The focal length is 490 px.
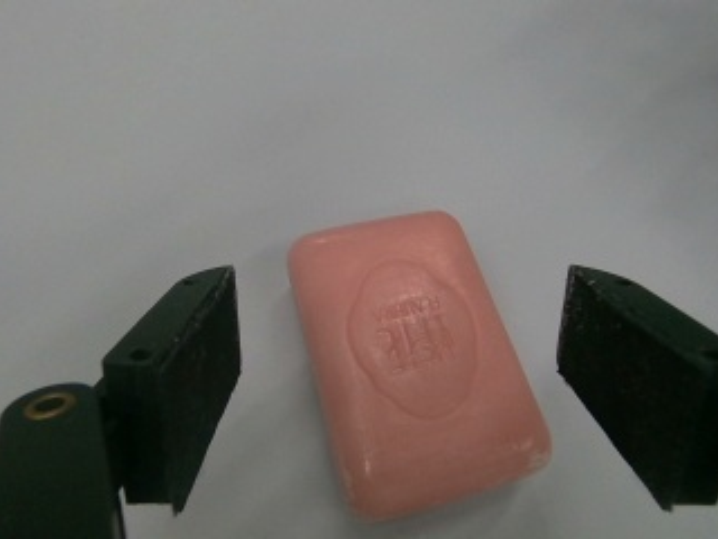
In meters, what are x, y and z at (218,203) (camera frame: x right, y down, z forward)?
(-0.049, -0.023, 0.170)

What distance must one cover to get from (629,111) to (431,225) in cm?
12.3

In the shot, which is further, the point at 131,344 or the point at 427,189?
the point at 427,189

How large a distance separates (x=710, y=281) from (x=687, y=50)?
0.121 m

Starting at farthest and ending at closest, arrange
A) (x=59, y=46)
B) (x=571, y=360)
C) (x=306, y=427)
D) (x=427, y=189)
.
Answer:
(x=59, y=46), (x=427, y=189), (x=306, y=427), (x=571, y=360)

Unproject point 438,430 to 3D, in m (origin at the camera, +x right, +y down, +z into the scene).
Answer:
(0.018, 0.037, 0.113)

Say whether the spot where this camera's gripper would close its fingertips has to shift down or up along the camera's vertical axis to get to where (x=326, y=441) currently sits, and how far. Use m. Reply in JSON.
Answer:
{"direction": "down", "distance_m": 0.041}

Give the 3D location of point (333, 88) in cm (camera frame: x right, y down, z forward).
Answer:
(-1.1, -7.4, 19.9)

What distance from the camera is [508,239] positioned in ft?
0.562

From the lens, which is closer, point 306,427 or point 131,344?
point 131,344

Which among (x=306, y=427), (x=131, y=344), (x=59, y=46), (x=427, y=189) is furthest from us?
(x=59, y=46)

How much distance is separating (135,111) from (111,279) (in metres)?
0.073

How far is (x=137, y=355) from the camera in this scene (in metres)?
0.069

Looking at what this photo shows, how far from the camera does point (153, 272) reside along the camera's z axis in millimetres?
157

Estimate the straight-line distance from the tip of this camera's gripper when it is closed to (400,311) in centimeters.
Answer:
1.3

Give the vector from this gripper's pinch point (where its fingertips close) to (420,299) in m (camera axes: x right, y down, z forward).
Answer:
(0.009, 0.000, 0.014)

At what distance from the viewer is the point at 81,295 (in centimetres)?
15.2

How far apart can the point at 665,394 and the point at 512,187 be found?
120mm

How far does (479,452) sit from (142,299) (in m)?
0.109

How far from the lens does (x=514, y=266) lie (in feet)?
0.546

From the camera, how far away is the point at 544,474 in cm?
13.7

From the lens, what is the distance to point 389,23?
219 mm

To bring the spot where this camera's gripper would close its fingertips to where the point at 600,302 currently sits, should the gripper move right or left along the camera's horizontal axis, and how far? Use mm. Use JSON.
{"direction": "right", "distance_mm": 36}

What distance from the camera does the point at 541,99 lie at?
0.666 ft

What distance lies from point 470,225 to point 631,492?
9.3 centimetres

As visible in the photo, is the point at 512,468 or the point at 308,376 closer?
the point at 512,468

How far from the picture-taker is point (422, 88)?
20.2 centimetres
